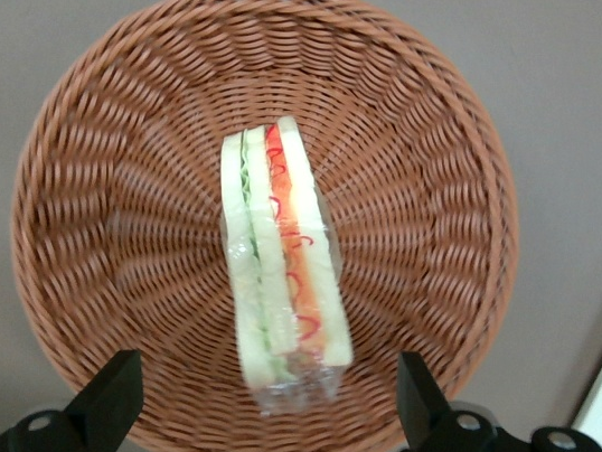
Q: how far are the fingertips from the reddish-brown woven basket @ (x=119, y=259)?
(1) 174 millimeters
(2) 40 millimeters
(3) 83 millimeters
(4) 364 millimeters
(1)
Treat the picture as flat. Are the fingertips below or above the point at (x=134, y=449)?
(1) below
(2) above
(2)
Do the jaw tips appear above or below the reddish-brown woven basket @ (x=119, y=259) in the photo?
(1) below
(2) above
(1)
